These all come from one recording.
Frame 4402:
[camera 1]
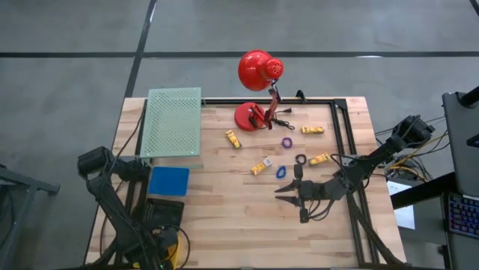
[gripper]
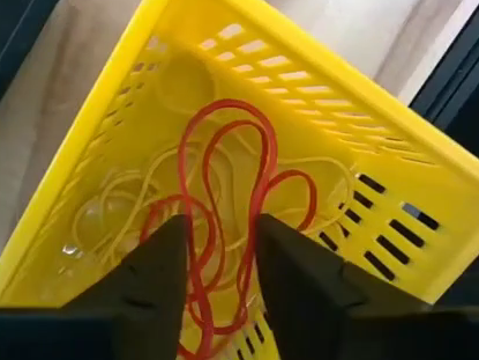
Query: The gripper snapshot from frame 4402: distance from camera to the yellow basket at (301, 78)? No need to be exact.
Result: 97 mm
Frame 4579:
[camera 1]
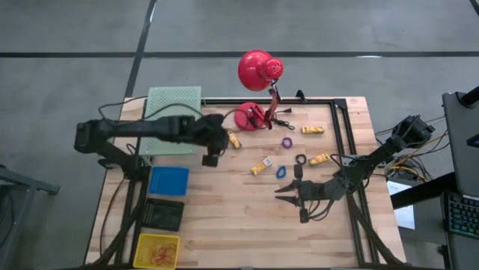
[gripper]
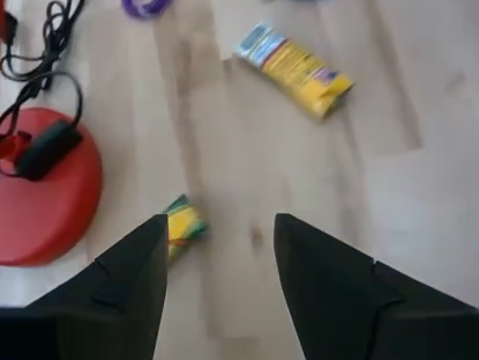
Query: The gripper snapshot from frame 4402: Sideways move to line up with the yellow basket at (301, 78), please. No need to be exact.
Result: 19 mm to the right
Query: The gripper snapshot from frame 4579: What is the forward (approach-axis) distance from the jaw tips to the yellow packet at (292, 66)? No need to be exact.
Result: 193 mm
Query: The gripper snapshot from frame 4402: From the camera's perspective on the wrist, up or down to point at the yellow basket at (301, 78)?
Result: up
